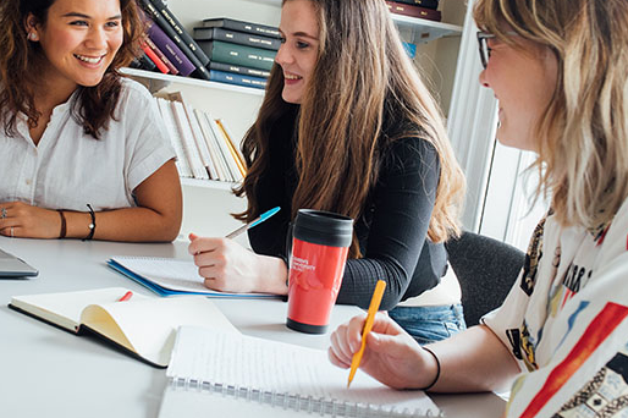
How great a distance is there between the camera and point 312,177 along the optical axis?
5.16ft

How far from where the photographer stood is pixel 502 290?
1.72 m

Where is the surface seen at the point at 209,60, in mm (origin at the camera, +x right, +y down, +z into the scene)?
(-337, -479, 2529)

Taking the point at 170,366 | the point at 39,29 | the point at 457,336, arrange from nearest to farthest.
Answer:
the point at 170,366 < the point at 457,336 < the point at 39,29

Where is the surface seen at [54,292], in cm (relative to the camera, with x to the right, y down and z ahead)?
(-37, 12, 112)

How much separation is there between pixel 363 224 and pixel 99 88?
72 centimetres

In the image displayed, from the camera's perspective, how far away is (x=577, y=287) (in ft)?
2.64

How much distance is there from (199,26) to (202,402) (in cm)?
204

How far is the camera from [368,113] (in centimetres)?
157

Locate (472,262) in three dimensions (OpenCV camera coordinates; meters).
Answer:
(0.36, 0.12, 1.84)

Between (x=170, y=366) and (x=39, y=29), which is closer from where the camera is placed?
(x=170, y=366)

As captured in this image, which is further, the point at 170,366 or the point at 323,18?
the point at 323,18

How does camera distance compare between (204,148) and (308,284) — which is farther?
(204,148)

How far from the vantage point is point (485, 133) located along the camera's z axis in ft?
8.67

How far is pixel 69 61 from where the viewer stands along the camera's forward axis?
5.73 ft

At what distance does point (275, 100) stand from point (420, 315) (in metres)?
0.59

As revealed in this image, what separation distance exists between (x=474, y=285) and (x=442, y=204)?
0.31m

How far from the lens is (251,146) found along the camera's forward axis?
1.88 metres

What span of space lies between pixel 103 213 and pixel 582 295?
1.14m

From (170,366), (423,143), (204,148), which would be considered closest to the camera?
(170,366)

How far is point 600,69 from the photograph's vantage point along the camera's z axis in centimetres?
77

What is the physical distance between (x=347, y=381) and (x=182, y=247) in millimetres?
844

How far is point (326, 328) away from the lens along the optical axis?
1142 millimetres
